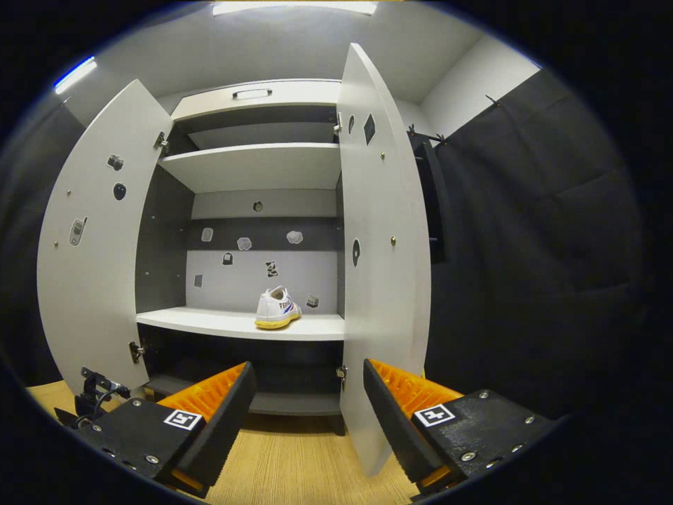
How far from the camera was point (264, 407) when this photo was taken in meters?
0.34

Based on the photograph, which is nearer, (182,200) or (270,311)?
(270,311)

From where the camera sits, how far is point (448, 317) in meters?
0.84

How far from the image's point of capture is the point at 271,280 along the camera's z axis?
66.7 cm

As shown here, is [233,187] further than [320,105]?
Yes

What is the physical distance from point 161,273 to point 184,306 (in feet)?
0.56

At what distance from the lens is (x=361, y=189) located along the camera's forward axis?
297 mm

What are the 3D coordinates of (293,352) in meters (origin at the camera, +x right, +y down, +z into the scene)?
(-0.124, 0.347, 0.614)

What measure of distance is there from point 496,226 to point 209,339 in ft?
3.74

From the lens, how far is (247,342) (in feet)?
1.97

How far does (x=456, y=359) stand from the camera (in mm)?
755

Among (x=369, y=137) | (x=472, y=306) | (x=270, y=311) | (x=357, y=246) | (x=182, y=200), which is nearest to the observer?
(x=369, y=137)

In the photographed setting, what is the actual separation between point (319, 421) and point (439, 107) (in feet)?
8.08

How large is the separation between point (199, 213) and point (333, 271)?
50.8 cm

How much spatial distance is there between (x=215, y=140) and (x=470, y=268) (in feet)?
3.62

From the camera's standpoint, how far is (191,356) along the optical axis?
1.699 feet

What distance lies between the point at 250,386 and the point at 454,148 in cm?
127.9

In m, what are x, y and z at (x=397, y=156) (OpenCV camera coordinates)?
(0.056, -0.095, 0.176)

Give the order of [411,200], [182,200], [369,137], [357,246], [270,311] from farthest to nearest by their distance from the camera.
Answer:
[182,200]
[270,311]
[357,246]
[369,137]
[411,200]

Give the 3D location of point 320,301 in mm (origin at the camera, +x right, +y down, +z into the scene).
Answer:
(-47, 171, 679)

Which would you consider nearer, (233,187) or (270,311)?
(270,311)

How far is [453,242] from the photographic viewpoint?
3.048ft

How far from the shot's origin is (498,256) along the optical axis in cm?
70.5
